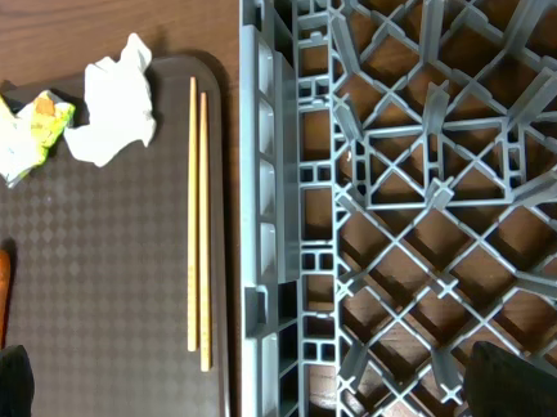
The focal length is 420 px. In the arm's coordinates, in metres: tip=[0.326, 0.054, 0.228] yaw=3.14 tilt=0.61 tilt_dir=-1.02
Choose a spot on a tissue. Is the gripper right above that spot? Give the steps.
Tissue: pixel (121, 125)
Where the gripper would land: (361, 299)
Error right in the picture: about -0.209 m
Error up in the picture: about 0.151 m
Picture right, in the arm's axes = (cos(yaw), sin(yaw)) = (cos(3.14), sin(3.14)) = (-1.000, 0.002)
Picture up, in the arm's axes = (-sin(yaw), cos(yaw)) = (-0.002, -1.000)
Move = error right * picture right + error up * picture up = -0.209 * (-1.000, 0.002) + 0.151 * (-0.002, -1.000) = (0.209, -0.151) m
New position = tip + move = (0.326, 0.054) + (0.209, -0.151) = (0.535, -0.097) m
Length of the move = sqrt(0.209^2 + (-0.151)^2) = 0.258 m
Lined up (within 0.02 m)? 0.258 >= 0.02, so no
